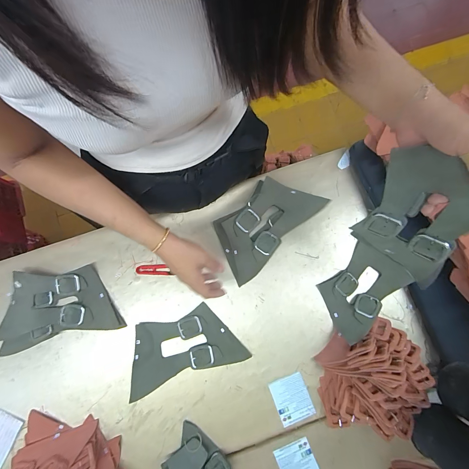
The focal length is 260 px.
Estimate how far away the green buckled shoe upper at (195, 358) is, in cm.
52.9
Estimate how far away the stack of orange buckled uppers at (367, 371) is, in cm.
48.9
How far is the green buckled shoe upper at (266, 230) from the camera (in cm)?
56.6
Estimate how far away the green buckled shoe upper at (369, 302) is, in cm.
54.5
